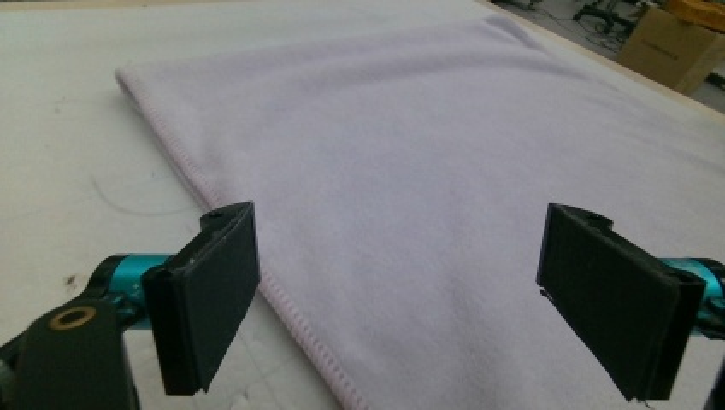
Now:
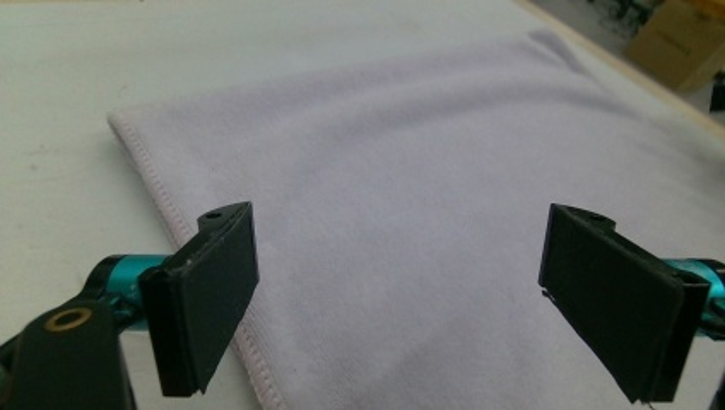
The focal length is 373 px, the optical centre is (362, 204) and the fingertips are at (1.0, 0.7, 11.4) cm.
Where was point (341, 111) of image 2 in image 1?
[308, 71]
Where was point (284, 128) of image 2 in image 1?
[260, 82]
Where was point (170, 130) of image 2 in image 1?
[165, 82]
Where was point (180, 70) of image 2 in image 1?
[174, 48]
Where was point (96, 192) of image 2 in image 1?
[107, 125]
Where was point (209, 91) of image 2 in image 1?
[198, 59]
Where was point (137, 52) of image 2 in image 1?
[140, 38]
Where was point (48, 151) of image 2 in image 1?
[69, 100]
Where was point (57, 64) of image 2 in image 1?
[74, 47]
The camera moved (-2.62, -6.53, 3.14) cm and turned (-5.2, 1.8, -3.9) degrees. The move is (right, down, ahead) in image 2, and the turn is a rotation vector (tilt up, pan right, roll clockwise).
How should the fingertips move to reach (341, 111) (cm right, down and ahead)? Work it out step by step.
In image 1: (308, 71)
Lens distortion: small
Without the rotation = (308, 71) rotated by (5.2, -1.8, 3.9) degrees = (304, 27)
Parallax in y = 27 - 111 = -84 px
Pixels from centre = 27 - 204 = -177 px
Depth = (focal length × move down - pixels from centre × move ahead) / parallax = (373 × (-6.53) - (-177) × 3.14) / (-84) = (-2435.69 - (-555.78)) / (-84) = -1879.91 / (-84) = 22.4 cm
Right of the camera = (x - centre x) × depth / focal length = (341 - 362) × 22.4 / 373 = -1.3 cm
Down from the camera = (y - centre y) × depth / focal length = (111 - 204) × 22.4 / 373 = -5.6 cm
Offset = (right, down, depth) - fingertips = (-1.3, -5.6, 22.4) - (1.0, 0.7, 11.4) = (-2.3, -6.3, 11.0) cm
Between the fingers? no
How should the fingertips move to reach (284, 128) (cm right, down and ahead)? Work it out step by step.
In image 1: (260, 82)
Lens distortion: small
Without the rotation = (260, 82) rotated by (5.2, -1.8, 3.9) degrees = (254, 34)
Parallax in y = 34 - 128 = -94 px
Pixels from centre = 34 - 204 = -170 px
Depth = (focal length × move down - pixels from centre × move ahead) / parallax = (373 × (-6.53) - (-170) × 3.14) / (-94) = (-2435.69 - (-533.8)) / (-94) = -1901.89 / (-94) = 20.2 cm
Right of the camera = (x - centre x) × depth / focal length = (284 - 362) × 20.2 / 373 = -4.2 cm
Down from the camera = (y - centre y) × depth / focal length = (128 - 204) × 20.2 / 373 = -4.1 cm
Offset = (right, down, depth) - fingertips = (-4.2, -4.1, 20.2) - (1.0, 0.7, 11.4) = (-5.2, -4.8, 8.8) cm
Between the fingers? no
